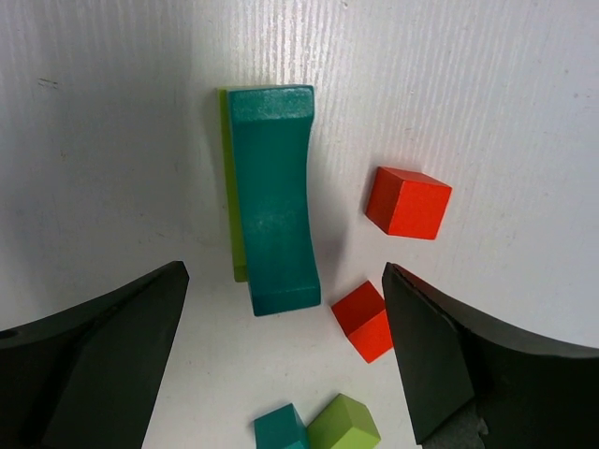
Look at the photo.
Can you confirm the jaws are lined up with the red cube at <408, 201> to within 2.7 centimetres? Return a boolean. false
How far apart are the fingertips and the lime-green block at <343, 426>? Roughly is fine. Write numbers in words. eleven centimetres
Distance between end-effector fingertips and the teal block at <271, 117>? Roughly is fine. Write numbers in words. six centimetres
